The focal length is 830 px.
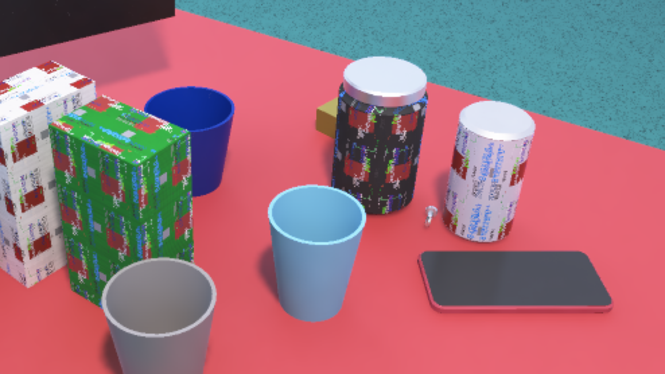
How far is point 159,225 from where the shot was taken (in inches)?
24.78

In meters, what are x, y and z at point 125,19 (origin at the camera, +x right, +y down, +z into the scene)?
(-0.232, -0.188, 0.905)

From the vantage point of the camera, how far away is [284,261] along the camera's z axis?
670mm

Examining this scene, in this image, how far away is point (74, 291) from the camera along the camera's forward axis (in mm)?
709

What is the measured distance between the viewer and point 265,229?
31.63 inches

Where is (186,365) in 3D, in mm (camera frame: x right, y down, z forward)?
(-105, 128, 593)

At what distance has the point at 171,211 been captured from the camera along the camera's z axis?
637 mm

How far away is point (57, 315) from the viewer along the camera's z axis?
2.255ft

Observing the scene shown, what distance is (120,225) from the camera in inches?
24.51

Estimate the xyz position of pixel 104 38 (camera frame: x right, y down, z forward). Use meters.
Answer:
(-0.317, -0.207, 1.120)

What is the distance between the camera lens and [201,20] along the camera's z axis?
46.65 inches

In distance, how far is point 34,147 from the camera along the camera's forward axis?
0.650m

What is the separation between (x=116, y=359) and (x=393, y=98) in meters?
0.331

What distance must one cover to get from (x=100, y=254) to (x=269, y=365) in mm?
162
